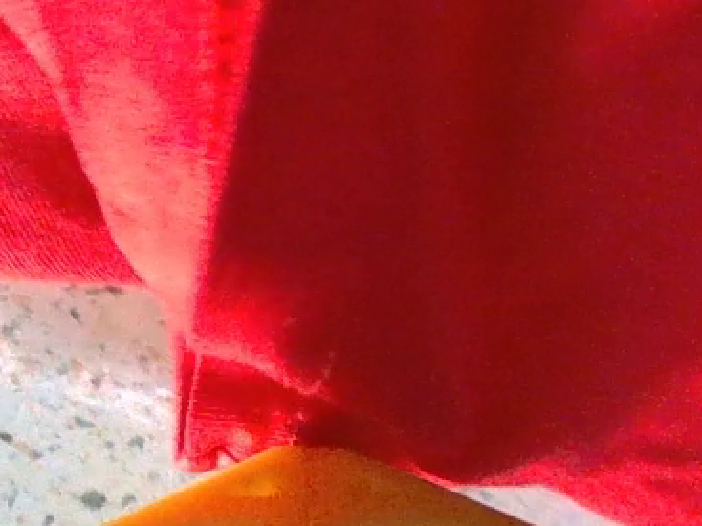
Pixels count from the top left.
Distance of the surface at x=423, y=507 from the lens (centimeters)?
8 centimeters
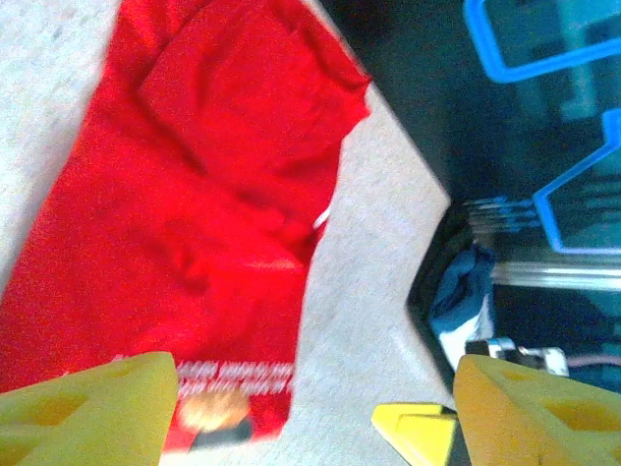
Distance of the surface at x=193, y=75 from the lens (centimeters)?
30 centimeters
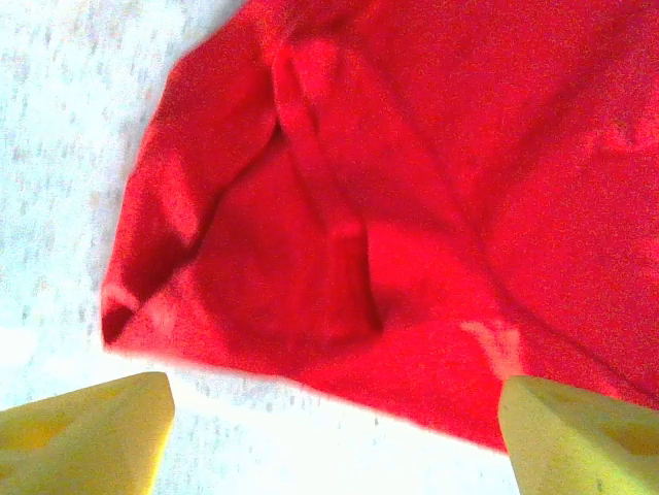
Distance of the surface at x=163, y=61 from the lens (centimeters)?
17 centimeters
